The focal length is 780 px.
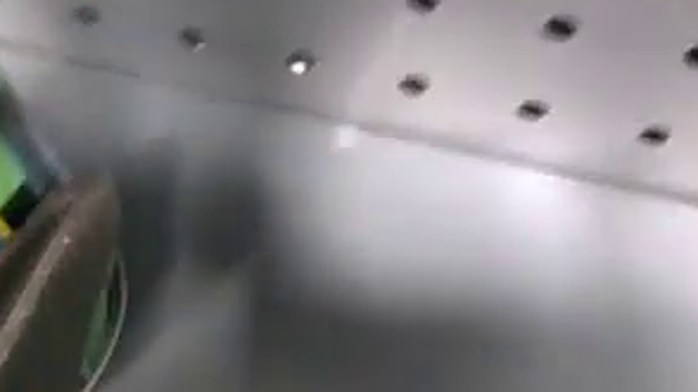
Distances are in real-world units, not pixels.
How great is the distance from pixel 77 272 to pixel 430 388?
90mm

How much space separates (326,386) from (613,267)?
2.90 inches

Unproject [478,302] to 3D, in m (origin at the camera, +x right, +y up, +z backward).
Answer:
(0.030, -0.025, -0.179)

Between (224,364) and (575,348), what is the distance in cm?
7.9

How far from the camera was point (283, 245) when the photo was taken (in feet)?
0.615

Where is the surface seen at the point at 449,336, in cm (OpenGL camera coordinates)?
(2.3, -3.2, -17.5)

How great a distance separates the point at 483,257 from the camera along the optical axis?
0.184m

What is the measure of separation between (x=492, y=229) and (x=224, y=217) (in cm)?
6.6

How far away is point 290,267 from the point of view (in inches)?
7.27

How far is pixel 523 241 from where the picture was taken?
0.186m

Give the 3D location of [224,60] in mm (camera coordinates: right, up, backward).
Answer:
(-30, 33, -191)

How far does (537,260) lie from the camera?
184mm

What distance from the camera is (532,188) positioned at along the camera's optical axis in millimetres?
193

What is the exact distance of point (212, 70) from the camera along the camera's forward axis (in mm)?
197

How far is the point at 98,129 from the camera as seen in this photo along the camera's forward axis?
0.205m

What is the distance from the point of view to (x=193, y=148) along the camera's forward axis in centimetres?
20.1
